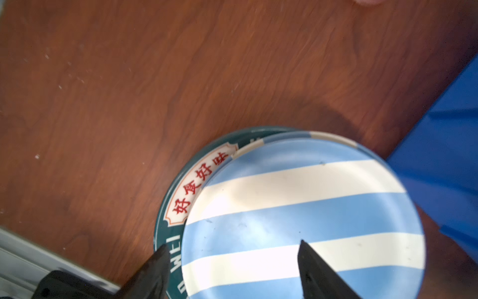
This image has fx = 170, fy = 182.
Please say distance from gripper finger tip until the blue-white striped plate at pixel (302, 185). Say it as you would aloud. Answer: Eight centimetres
